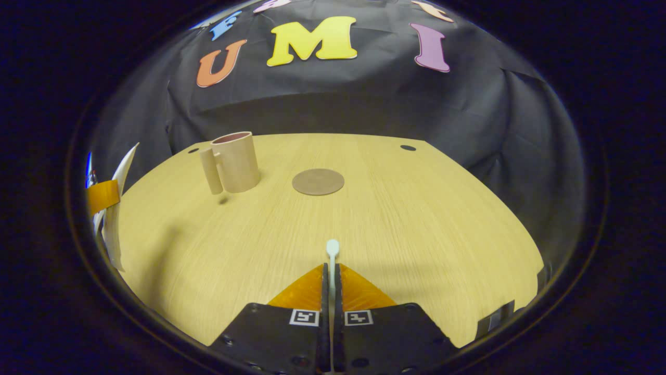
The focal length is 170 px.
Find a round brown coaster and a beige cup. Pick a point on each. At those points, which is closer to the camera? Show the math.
Round brown coaster: at (318, 181), depth ≈ 28.1 cm
Beige cup: at (230, 157), depth ≈ 21.6 cm
Depths: 21.6 < 28.1
Answer: beige cup
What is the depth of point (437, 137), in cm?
52.9
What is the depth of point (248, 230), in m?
0.180
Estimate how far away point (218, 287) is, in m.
0.107
